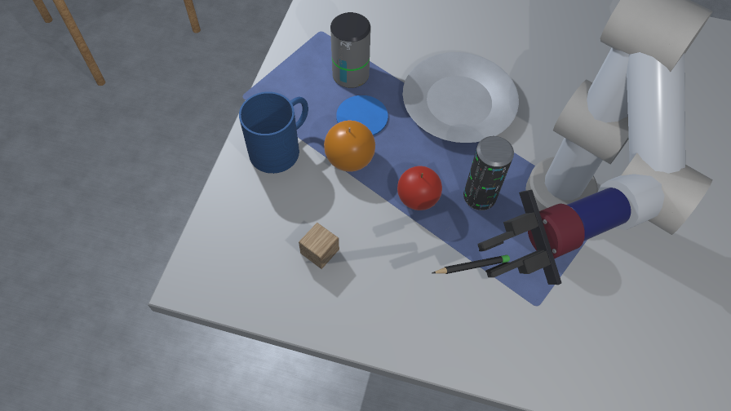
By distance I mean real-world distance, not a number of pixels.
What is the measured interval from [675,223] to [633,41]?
217 millimetres

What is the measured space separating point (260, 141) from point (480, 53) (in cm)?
46.7

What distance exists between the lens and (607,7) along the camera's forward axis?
1.229 metres

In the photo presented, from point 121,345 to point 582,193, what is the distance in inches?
50.04

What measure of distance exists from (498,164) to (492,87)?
27.8cm

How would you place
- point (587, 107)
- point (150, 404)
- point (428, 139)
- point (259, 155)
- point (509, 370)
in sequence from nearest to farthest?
point (587, 107), point (509, 370), point (259, 155), point (428, 139), point (150, 404)

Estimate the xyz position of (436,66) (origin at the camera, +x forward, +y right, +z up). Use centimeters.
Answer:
(112.9, 12.8, 25.0)

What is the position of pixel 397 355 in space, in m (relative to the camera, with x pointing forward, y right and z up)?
(0.879, 0.045, -0.210)

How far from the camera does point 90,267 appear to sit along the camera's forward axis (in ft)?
5.859

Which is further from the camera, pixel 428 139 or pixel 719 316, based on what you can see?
pixel 428 139

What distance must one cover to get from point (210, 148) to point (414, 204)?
1197 millimetres

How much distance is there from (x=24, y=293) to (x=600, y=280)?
153.2cm

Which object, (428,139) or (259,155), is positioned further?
(428,139)

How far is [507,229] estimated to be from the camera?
2.269 ft

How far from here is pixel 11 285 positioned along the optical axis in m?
1.755

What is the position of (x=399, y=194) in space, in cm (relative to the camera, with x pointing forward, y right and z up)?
(97.1, 5.2, 1.7)

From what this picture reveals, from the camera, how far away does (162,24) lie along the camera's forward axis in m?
2.259

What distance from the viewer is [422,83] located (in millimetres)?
1112

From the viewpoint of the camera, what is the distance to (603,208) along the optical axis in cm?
71.1

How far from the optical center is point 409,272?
94.2 cm

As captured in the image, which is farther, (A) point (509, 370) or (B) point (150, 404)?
(B) point (150, 404)

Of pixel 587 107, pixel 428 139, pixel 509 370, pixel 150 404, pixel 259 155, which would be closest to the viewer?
pixel 587 107

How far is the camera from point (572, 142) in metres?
0.867
